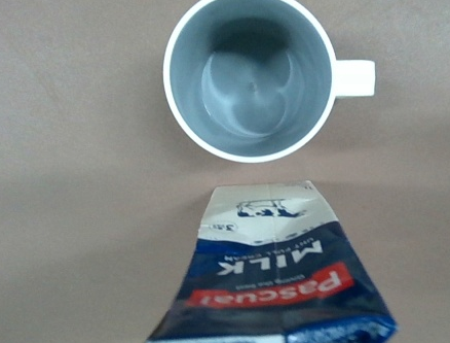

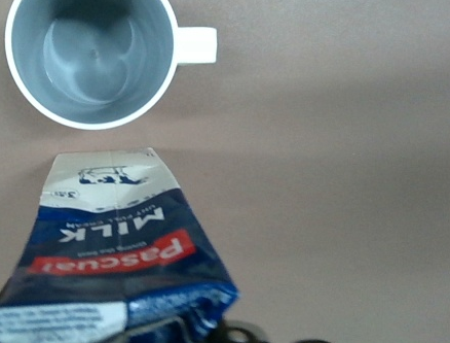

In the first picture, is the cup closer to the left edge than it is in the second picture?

No.

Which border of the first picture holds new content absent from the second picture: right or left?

Left.

